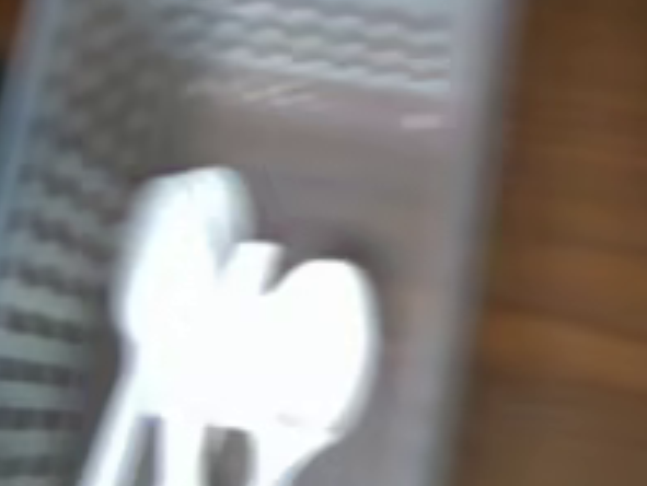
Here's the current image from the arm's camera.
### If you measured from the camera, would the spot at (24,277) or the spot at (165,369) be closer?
the spot at (24,277)

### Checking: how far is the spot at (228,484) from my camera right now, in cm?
35.7 cm

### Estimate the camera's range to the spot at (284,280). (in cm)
36.8 cm

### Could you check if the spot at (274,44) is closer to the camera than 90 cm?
yes

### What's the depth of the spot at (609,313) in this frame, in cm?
35.4 cm

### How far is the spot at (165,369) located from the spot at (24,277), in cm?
6.6 cm

